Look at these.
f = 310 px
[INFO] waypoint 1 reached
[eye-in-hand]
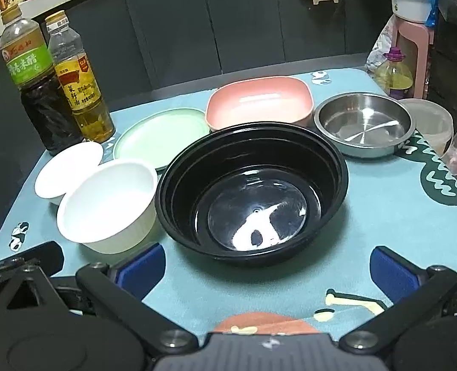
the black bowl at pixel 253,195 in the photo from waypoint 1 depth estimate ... 32.0 cm.
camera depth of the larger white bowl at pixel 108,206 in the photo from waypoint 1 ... 33.8 cm.
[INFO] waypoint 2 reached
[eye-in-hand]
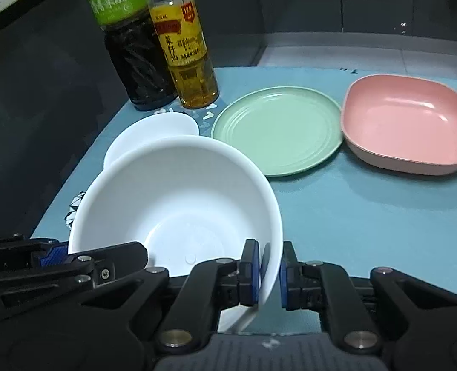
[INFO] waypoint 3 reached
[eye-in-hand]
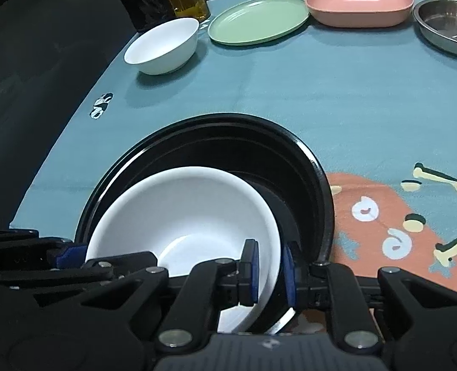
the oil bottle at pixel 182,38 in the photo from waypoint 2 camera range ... 33.2 cm.
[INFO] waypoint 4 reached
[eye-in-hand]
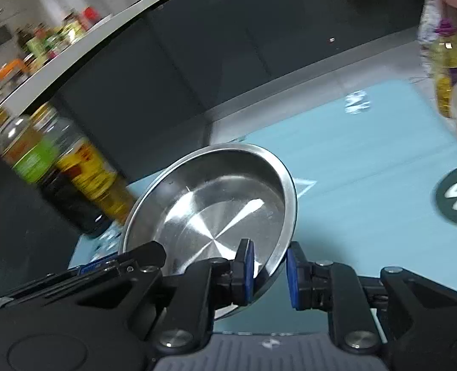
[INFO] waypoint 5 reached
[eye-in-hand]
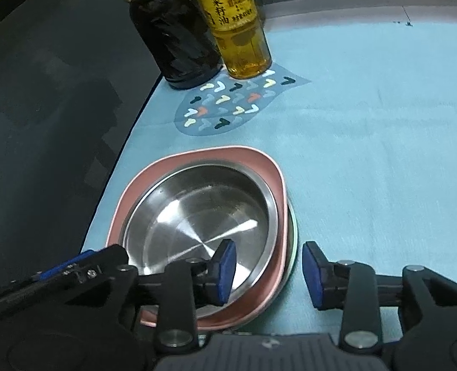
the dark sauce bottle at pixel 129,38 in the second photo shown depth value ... 35.4 cm.
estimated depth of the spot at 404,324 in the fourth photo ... 6.1 cm.
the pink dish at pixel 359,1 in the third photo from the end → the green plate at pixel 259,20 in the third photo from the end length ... 14.5 cm.
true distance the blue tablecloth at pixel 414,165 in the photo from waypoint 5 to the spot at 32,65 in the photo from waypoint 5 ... 44.0 cm.
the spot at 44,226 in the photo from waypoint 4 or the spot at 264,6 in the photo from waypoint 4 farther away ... The spot at 264,6 in the photo from waypoint 4.
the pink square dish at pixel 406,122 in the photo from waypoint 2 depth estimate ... 29.7 cm.
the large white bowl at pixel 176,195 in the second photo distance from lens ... 16.8 cm.
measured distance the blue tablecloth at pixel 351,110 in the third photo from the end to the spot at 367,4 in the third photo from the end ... 22.5 cm.
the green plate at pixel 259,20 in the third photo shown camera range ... 39.4 cm.
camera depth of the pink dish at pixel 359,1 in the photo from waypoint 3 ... 35.9 cm.
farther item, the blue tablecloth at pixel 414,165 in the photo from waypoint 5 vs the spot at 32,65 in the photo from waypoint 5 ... The spot at 32,65 in the photo from waypoint 5.
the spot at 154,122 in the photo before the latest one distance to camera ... 114.1 cm.
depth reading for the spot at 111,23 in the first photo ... 112.8 cm.
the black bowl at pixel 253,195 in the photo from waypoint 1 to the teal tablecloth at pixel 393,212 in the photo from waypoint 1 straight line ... 14.0 cm.
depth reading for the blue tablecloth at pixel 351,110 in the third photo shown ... 25.3 cm.
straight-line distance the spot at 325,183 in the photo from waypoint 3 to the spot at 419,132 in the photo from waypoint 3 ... 11.9 cm.
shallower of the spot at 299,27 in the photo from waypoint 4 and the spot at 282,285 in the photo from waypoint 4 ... The spot at 282,285 in the photo from waypoint 4.
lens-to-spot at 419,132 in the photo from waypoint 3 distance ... 21.7 cm.
